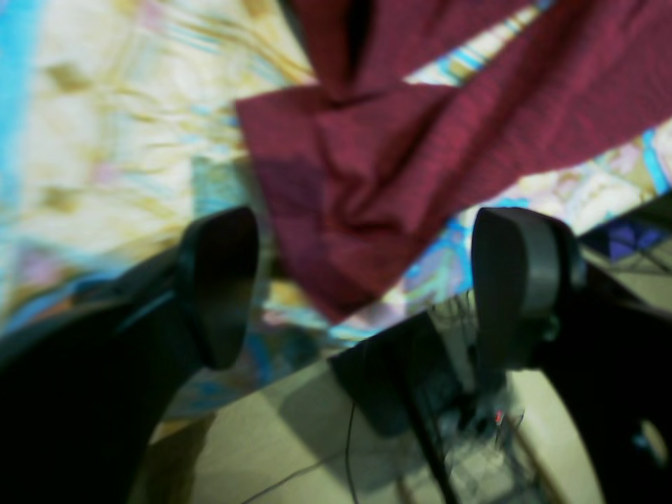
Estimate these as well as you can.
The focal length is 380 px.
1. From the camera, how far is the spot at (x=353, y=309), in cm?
13.8 cm
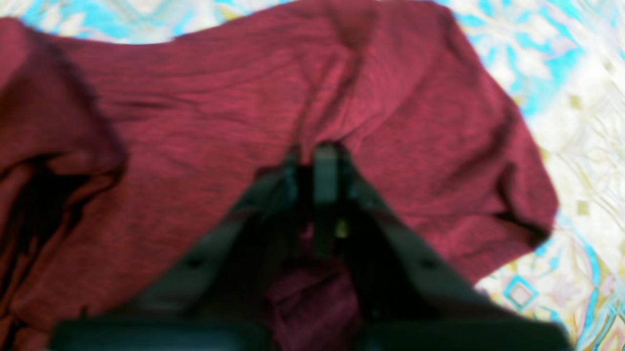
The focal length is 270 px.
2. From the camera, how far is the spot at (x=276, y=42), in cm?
14.4 cm
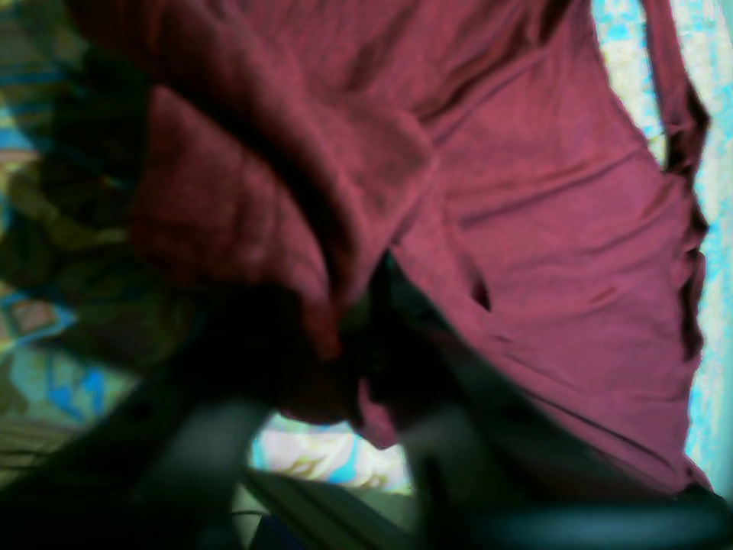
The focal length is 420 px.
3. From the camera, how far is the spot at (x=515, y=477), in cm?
5.4 cm
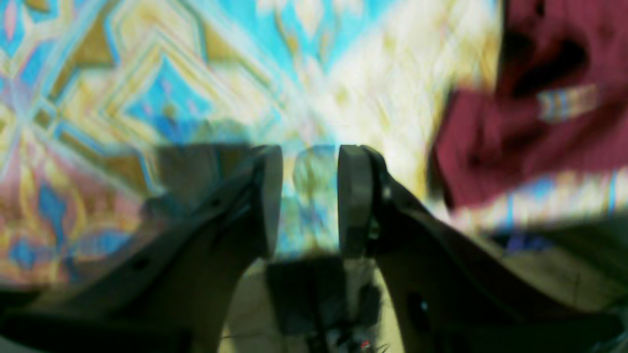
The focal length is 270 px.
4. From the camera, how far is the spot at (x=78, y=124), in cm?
11.5 cm
